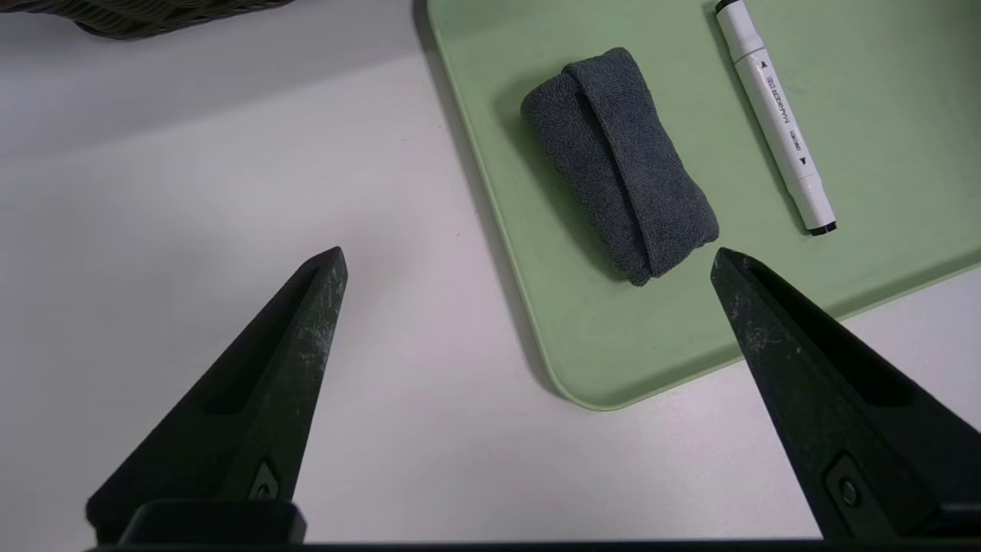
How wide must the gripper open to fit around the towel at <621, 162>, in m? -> It measures about 0.057 m.
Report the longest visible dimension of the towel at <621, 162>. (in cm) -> 11.5 cm.
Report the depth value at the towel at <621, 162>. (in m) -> Its depth is about 0.243 m.
